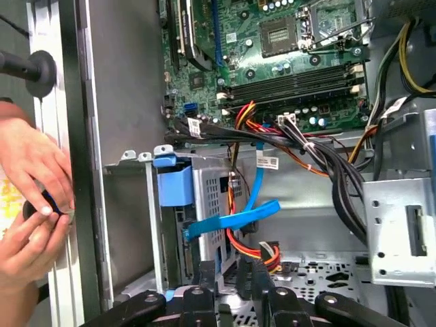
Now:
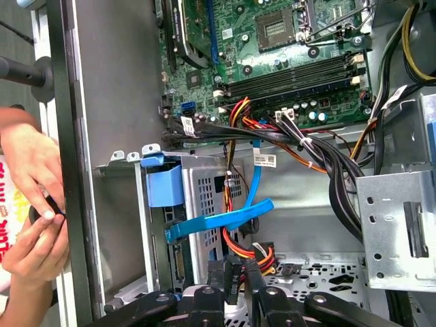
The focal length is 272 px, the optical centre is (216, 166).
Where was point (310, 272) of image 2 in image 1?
[307, 270]
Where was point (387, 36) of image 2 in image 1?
[384, 48]
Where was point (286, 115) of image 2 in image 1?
[289, 120]
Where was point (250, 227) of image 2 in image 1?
[250, 227]
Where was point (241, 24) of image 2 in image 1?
[245, 29]
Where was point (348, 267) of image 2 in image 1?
[342, 265]
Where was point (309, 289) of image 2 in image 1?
[308, 286]
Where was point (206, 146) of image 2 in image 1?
[208, 146]
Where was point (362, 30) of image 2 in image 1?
[361, 42]
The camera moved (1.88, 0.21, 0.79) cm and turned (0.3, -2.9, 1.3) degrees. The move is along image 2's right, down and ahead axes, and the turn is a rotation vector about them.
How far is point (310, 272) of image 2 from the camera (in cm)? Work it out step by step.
Match in image 1: (307, 270)
Lens distortion: small
Corrected for the turn = (307, 270) rotated by (-0.3, 2.9, -1.3) degrees = (325, 271)
Disparity in x = 325 - 310 = 15 px
Pixels from centre = 325 - 216 = 109 px
Depth = (focal length * move right - pixels from centre * move ahead) / disparity = (272 * 1.88 - 109 * 0.79) / 15 = (511.36 - 86.11) / 15 = 425.25 / 15 = 28.4 cm
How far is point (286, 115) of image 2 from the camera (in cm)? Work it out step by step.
Match in image 1: (289, 120)
Lens distortion: small
Corrected for the turn = (289, 120) rotated by (-0.3, 2.9, -1.3) degrees = (303, 119)
Disparity in x = 303 - 286 = 17 px
Pixels from centre = 303 - 216 = 87 px
Depth = (focal length * move right - pixels from centre * move ahead) / disparity = (272 * 1.88 - 87 * 0.79) / 17 = (511.36 - 68.73) / 17 = 442.63 / 17 = 26.0 cm
